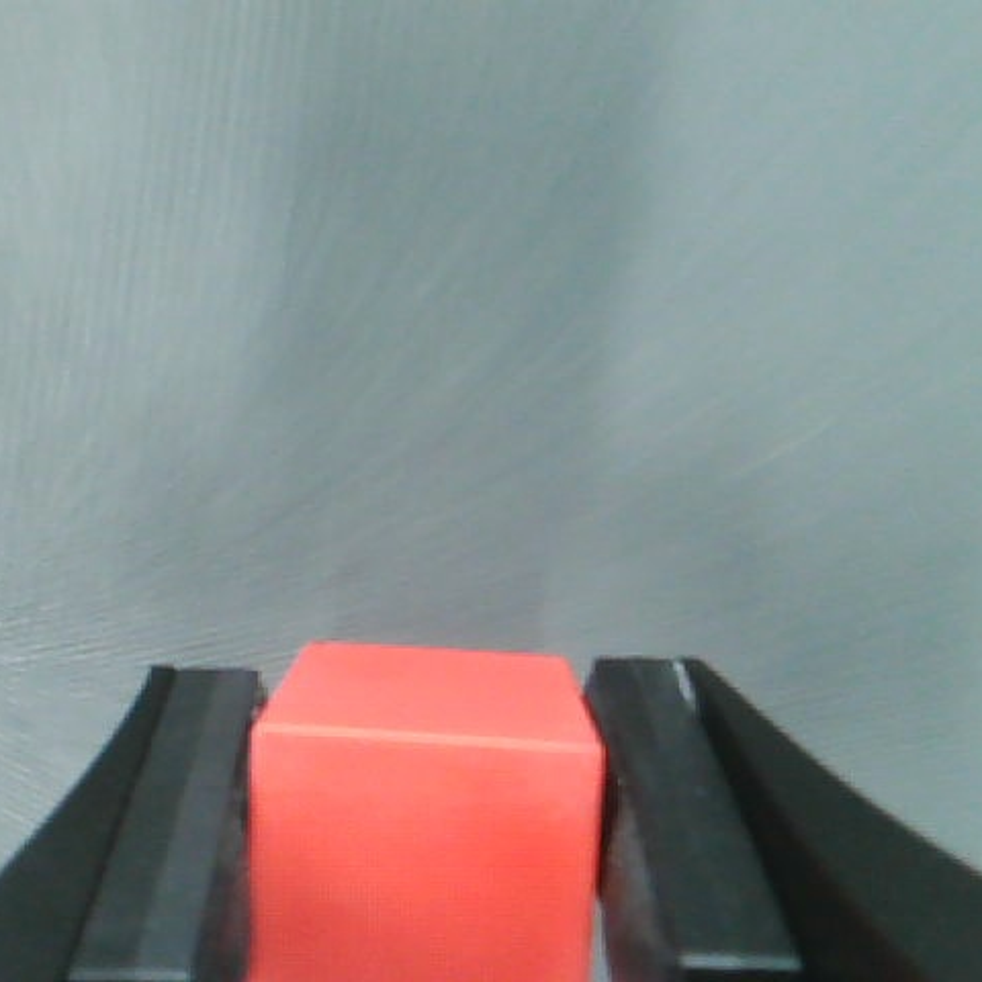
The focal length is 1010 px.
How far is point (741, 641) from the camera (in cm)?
16.1
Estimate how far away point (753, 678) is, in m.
0.161
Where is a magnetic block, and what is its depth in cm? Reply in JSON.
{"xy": [428, 778], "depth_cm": 9.7}
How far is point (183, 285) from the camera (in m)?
0.162
